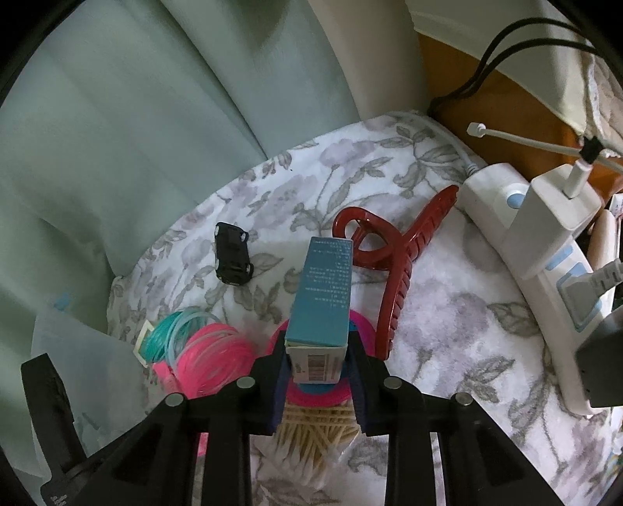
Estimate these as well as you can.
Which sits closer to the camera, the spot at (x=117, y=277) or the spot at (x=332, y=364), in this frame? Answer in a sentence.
Comparing the spot at (x=117, y=277) and the spot at (x=332, y=364), the smaller distance from the camera belongs to the spot at (x=332, y=364).
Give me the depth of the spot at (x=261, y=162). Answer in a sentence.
The spot at (x=261, y=162) sits 10.6 inches from the camera.
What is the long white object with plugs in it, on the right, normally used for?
Powering several electrical devices
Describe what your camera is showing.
A black gripper is positioned around a small box above a floral-patterned surface, with a red claw-style hair clip, a small black clip, coiled pink and teal strands, cotton swabs and a white power strip nearby, and a pale curtain behind.
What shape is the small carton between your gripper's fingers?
It is a long rectangular box.
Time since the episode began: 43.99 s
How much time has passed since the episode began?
43.99 s have passed since the episode began.
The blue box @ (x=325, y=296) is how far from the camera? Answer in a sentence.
The blue box @ (x=325, y=296) lies at roughly 4.1 inches from the camera.
